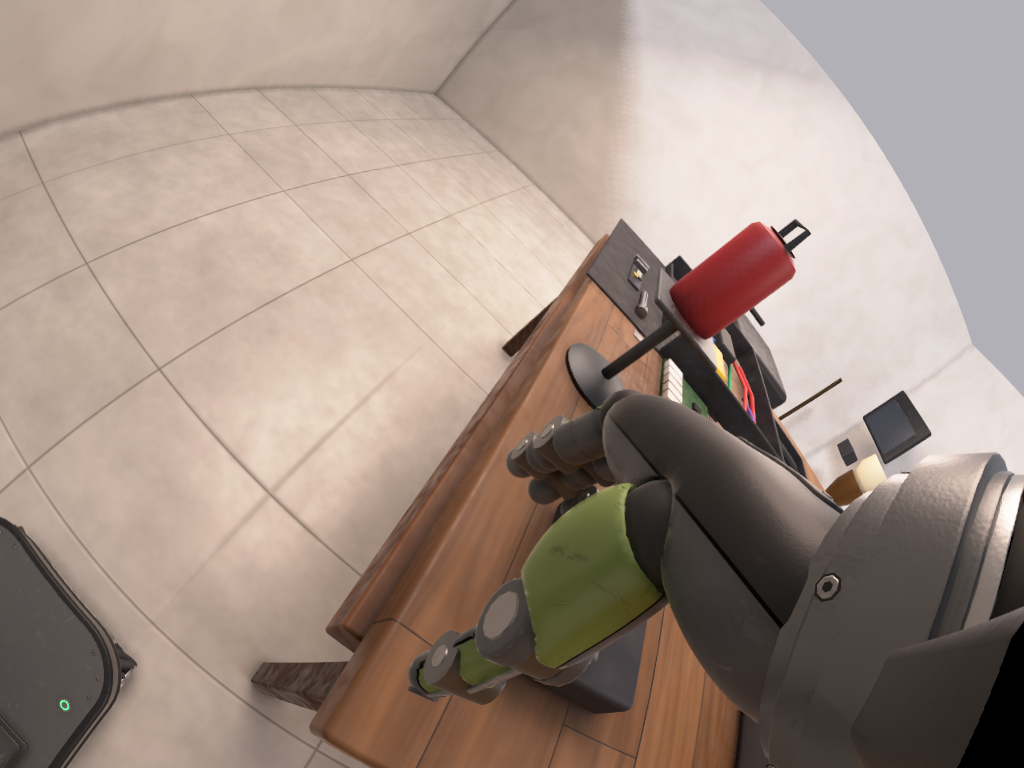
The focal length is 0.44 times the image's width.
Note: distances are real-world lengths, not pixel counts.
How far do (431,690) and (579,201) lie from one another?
156.02 inches

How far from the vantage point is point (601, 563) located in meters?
0.082

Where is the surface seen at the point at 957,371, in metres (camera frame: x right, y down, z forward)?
(4.307, -0.121, 2.830)

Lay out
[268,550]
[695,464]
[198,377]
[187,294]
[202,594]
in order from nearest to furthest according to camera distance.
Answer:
[695,464] → [202,594] → [268,550] → [198,377] → [187,294]

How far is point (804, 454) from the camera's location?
13.378 ft

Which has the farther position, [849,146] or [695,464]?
[849,146]

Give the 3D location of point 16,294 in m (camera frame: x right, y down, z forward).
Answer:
(-1.331, -0.240, 0.658)

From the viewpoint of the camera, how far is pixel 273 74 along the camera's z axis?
5.980 ft

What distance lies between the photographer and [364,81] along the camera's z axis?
256.4 centimetres

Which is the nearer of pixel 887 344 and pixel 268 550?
pixel 268 550

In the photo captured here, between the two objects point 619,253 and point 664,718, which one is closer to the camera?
point 664,718

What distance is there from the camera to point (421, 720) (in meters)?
0.284

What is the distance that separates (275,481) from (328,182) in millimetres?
1435

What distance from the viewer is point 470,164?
3013mm

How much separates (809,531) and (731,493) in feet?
0.053

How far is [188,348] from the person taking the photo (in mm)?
1015

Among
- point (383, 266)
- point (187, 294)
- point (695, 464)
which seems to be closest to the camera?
point (695, 464)

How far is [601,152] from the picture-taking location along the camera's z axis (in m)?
3.371

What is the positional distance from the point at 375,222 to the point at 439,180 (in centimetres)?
84.8

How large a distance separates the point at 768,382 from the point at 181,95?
11.963ft

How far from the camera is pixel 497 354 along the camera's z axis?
1.952 metres

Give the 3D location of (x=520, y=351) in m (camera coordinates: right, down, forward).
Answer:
(0.016, -0.060, 0.834)

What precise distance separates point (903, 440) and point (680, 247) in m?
2.507
